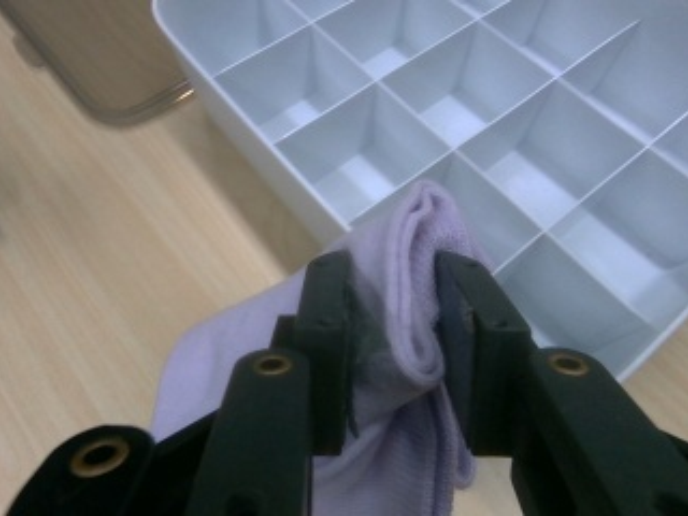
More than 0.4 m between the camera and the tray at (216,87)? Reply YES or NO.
NO
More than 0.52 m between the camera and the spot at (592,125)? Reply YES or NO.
NO
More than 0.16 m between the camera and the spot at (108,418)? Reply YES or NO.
YES
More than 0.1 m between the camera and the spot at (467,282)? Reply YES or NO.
NO
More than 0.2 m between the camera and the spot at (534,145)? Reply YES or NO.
YES
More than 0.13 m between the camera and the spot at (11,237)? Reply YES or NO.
YES
